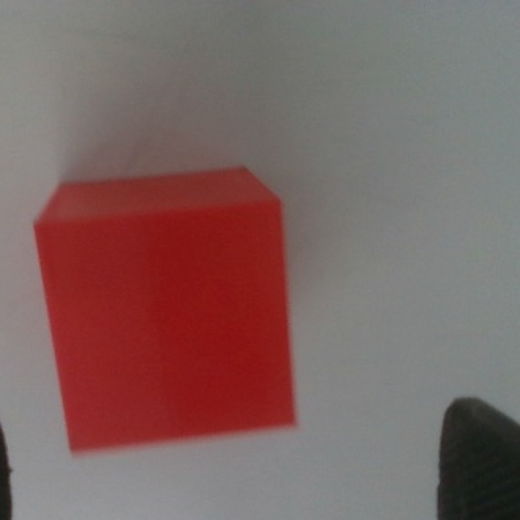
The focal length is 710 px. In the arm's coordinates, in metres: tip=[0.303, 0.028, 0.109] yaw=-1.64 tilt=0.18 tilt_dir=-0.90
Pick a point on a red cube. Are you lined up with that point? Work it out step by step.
Red cube: at (164, 311)
Where the gripper would land: (208, 407)
Gap right in the picture ~ -0.008 m
Gap up in the picture ~ 0.020 m
Picture right, in the arm's axes = (cos(yaw), sin(yaw)) = (cos(-1.64), sin(-1.64)) = (-0.069, -0.998)
Picture up, in the arm's axes = (-sin(yaw), cos(yaw)) = (0.998, -0.069)
Move = gap right * picture right + gap up * picture up = -0.008 * (-0.069, -0.998) + 0.020 * (0.998, -0.069) = (0.021, 0.007) m
New position = tip + move = (0.303, 0.028) + (0.021, 0.007) = (0.324, 0.035) m
Distance to move = sqrt(0.021**2 + 0.007**2) = 0.022 m
Lined up (within 0.02 m)? 0.022 >= 0.02, so no
